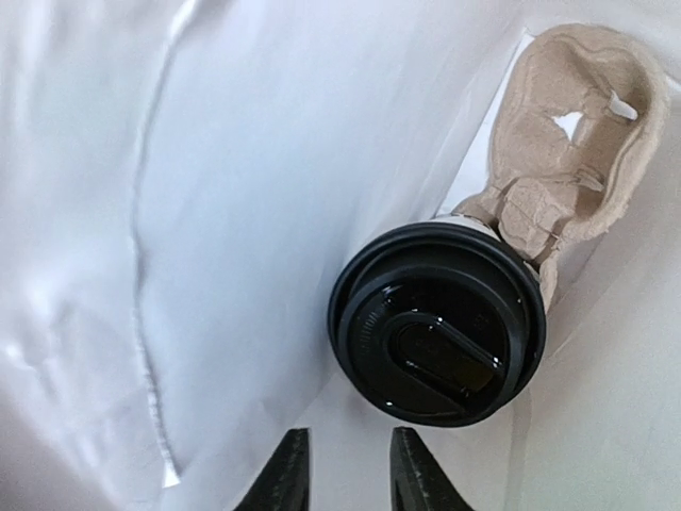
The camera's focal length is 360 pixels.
Query: Tell me how much more distant the point at (546, 166) is than the point at (519, 49). Answer in inches.
Result: From the viewpoint, the point at (546, 166) is farther than the point at (519, 49) by approximately 1.3 inches.
Query: Distance from camera to the point at (481, 92): does it exceed 5 inches?
Result: Yep
Query: Distance from camera to the point at (551, 162): does it exceed 20 inches?
Result: Nope
Query: Tell me the distance from the viewpoint to the point at (529, 125). Answer in inches.
Result: From the viewpoint of this photo, the point at (529, 125) is 8.4 inches away.
Query: How much is the distance from the point at (529, 125) to the point at (425, 482) in inches?
Result: The direct distance between the point at (529, 125) and the point at (425, 482) works out to 9.0 inches.
